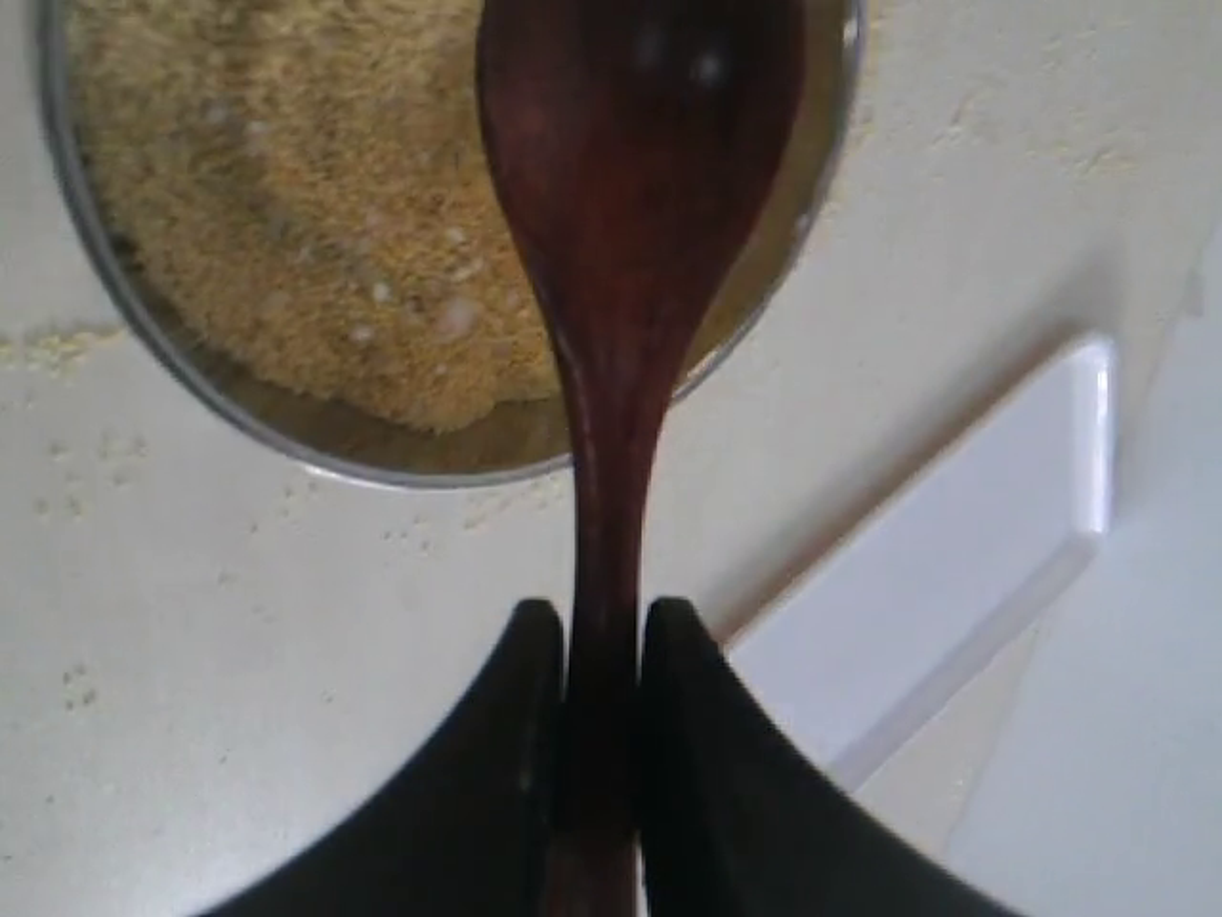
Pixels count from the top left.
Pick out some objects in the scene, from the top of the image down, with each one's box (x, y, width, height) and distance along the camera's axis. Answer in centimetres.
- round metal bowl: [38, 0, 825, 487]; 18.5 cm
- brown granular food: [69, 0, 489, 432]; 15.2 cm
- white rectangular tray: [729, 334, 386, 455]; 44.4 cm

